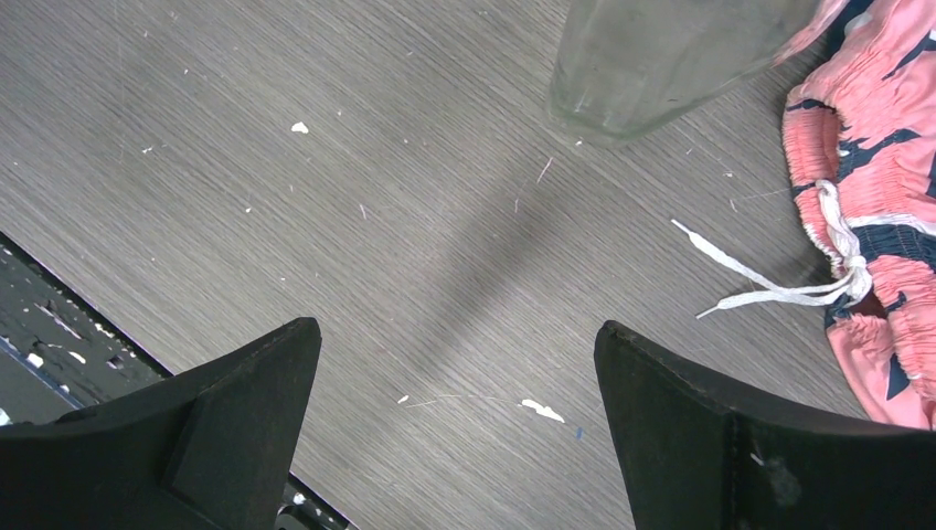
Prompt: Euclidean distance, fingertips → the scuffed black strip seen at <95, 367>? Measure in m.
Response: I estimate 0.321 m.

